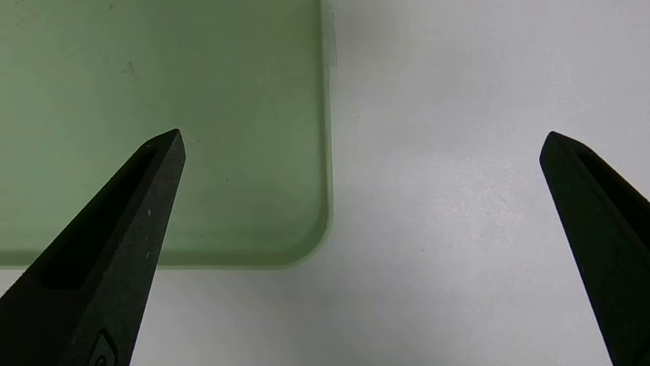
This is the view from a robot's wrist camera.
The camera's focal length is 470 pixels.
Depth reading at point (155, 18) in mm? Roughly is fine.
approx. 256 mm
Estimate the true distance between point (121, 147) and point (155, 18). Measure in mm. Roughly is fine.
approx. 75 mm
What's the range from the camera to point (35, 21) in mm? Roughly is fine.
approx. 259 mm
